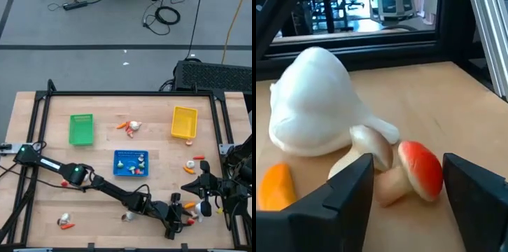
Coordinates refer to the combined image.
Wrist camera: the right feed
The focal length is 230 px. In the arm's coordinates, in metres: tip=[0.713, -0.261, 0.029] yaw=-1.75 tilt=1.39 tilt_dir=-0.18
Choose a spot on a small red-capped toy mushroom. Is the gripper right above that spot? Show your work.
Small red-capped toy mushroom: pixel (408, 174)
Where the gripper would land: (409, 167)
Gap right in the picture: about -0.001 m
Gap up in the picture: about -0.010 m
Picture right, in the arm's axes = (cos(yaw), sin(yaw)) = (cos(-1.75), sin(-1.75)) = (-0.178, -0.984)
Picture up, in the arm's axes = (-sin(yaw), cos(yaw)) = (0.984, -0.178)
Move = gap right * picture right + gap up * picture up = -0.001 * (-0.178, -0.984) + (-0.010) * (0.984, -0.178) = (-0.010, 0.003) m
Target = tip + move = (0.713, -0.261) + (-0.010, 0.003) = (0.703, -0.258) m
Length of the move = sqrt((-0.010)^2 + 0.003^2) = 0.010 m
Lined up (within 0.02 m)? 0.010 < 0.02, so yes
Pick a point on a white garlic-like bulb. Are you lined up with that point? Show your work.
White garlic-like bulb: pixel (317, 105)
Where the gripper would land: (409, 167)
Gap right in the picture: about -0.045 m
Gap up in the picture: about 0.017 m
Picture right, in the arm's axes = (cos(yaw), sin(yaw)) = (cos(-1.75), sin(-1.75)) = (-0.178, -0.984)
Picture up, in the arm's axes = (-sin(yaw), cos(yaw)) = (0.984, -0.178)
Move = gap right * picture right + gap up * picture up = -0.045 * (-0.178, -0.984) + 0.017 * (0.984, -0.178) = (0.025, 0.041) m
Target = tip + move = (0.713, -0.261) + (0.025, 0.041) = (0.738, -0.220) m
Length of the move = sqrt(0.025^2 + 0.041^2) = 0.048 m
Lined up (within 0.02 m)? 0.048 >= 0.02, so no
